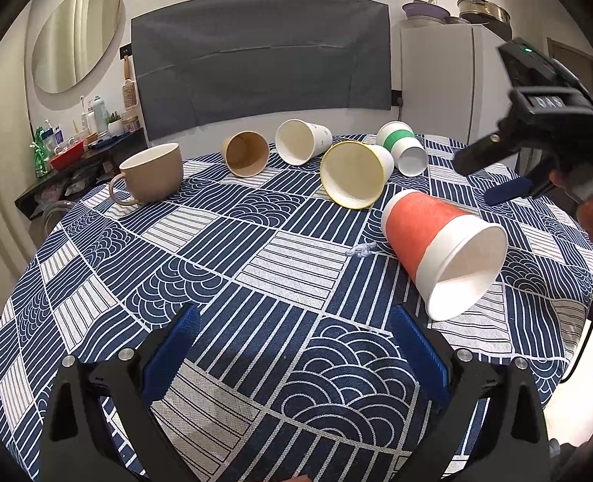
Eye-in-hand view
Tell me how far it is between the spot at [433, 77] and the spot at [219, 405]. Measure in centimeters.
Around 120.7 cm, point to point.
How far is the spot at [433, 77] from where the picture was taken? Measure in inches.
About 28.5 in from the camera.
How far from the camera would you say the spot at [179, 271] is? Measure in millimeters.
191 mm from the camera.
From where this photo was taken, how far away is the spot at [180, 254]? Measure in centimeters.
Estimated at 21.0 cm.
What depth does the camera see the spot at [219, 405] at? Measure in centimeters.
About 10.4 cm from the camera.
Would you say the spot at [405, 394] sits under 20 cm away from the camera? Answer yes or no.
yes
